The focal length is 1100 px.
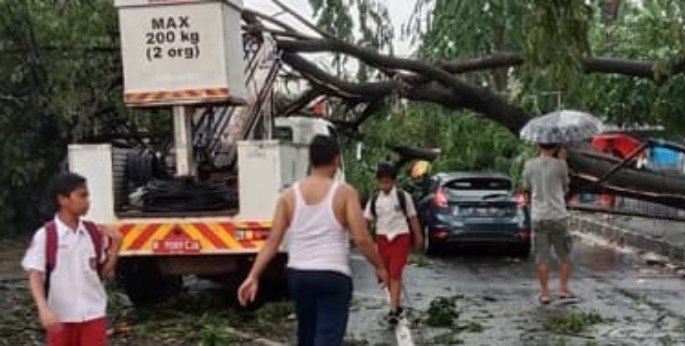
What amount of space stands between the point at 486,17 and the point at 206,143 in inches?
527

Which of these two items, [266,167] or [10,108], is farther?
[10,108]

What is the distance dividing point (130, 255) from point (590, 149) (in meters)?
10.1

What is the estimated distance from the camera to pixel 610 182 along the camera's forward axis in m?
17.4

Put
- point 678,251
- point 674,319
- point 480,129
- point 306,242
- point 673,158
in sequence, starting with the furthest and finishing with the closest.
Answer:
point 673,158 → point 480,129 → point 678,251 → point 674,319 → point 306,242

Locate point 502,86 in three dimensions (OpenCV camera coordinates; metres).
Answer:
(4.16, -2.23, 28.32)

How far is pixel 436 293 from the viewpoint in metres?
12.9

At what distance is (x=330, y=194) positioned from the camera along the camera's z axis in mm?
6313

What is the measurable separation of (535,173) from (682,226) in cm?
952

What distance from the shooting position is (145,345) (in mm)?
9807

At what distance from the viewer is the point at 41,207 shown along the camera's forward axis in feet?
62.0

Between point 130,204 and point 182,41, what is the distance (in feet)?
5.78

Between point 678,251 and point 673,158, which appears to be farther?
point 673,158

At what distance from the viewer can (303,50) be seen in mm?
16275

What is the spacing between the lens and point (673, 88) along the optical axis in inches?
829

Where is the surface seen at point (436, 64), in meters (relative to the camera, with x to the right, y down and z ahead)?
(1.52, -1.74, 17.59)

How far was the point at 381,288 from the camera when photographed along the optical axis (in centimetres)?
1312

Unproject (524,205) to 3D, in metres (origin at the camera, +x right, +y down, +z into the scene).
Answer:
(2.90, 0.52, 17.39)

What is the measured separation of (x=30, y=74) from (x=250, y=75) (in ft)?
15.9

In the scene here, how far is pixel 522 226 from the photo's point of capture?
17.2 m

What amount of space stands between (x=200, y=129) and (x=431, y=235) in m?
6.23

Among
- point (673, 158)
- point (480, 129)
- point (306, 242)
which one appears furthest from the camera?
point (673, 158)

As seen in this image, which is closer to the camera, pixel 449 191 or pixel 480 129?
pixel 449 191
